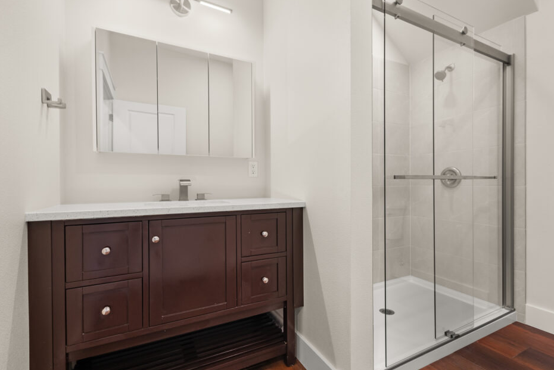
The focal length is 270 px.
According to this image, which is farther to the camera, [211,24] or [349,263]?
[211,24]

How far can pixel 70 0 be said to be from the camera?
1511 millimetres

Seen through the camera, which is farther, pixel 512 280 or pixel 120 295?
pixel 512 280

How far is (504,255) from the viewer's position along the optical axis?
182 cm

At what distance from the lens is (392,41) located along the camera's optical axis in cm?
131

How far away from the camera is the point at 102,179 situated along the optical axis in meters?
1.58

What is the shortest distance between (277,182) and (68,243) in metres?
1.11

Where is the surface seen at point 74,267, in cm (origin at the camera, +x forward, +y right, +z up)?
(106, -78, -32)

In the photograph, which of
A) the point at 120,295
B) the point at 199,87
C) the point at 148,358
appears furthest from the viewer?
the point at 199,87

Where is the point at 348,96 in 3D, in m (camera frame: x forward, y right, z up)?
(1.14, 0.31, 0.39)

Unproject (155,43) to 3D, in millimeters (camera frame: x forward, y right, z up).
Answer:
(1622, -732, 857)

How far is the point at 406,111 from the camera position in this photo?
1446 mm

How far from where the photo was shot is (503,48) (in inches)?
69.7

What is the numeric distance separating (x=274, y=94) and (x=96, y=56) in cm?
104

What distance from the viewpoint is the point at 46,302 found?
103cm

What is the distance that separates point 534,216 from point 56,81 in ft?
9.63

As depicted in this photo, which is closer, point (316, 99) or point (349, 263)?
point (349, 263)

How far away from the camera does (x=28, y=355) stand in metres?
1.02

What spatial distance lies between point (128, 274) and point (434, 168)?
1.64m

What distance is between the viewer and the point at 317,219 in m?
1.37

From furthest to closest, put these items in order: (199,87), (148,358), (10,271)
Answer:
1. (199,87)
2. (148,358)
3. (10,271)

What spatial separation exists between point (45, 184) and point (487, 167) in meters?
2.49

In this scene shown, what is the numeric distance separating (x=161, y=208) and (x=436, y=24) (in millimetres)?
1747
